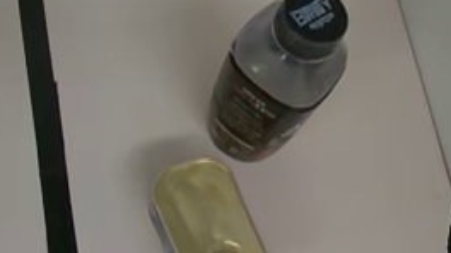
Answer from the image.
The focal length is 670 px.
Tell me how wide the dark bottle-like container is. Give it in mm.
64 millimeters
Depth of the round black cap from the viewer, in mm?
375 millimeters
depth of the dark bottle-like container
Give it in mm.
392 millimeters
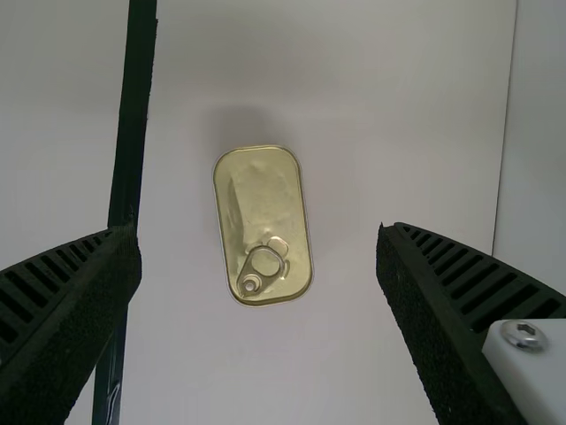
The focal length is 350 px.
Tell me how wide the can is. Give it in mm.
54 millimeters
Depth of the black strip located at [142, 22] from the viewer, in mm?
245 millimeters
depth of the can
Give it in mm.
217 millimeters
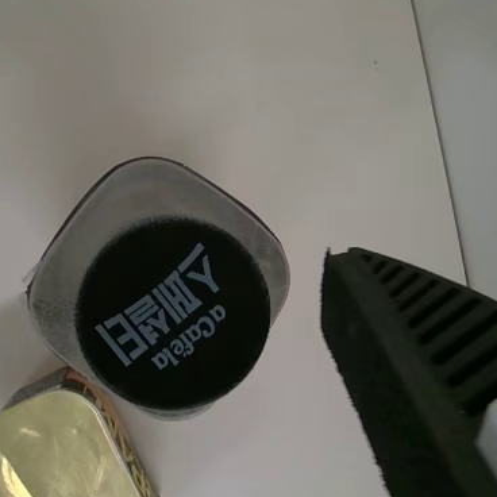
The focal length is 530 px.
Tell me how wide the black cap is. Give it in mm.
38 millimeters
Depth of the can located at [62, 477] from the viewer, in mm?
215 millimeters
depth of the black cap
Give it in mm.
103 millimeters
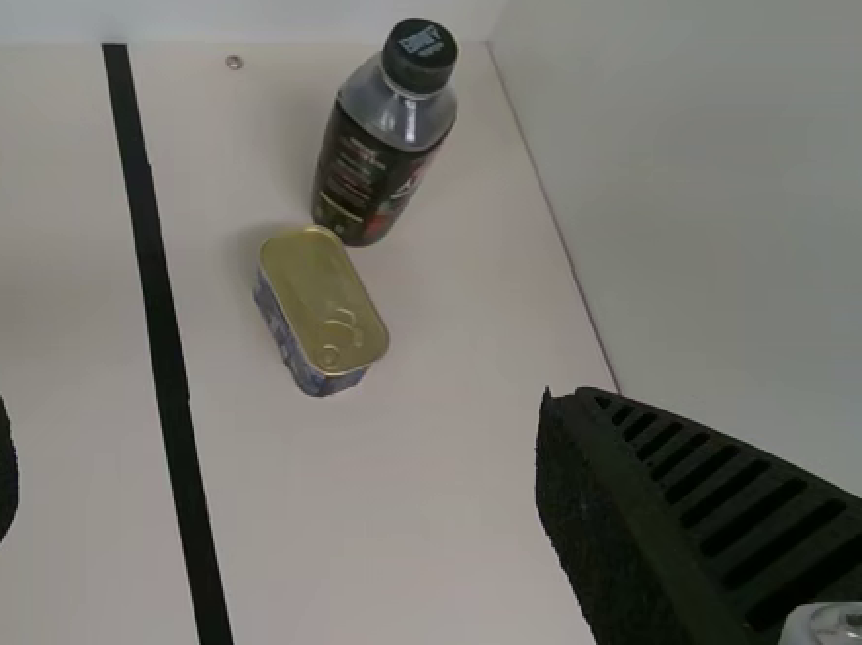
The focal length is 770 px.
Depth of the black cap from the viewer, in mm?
412 millimeters
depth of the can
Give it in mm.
467 millimeters
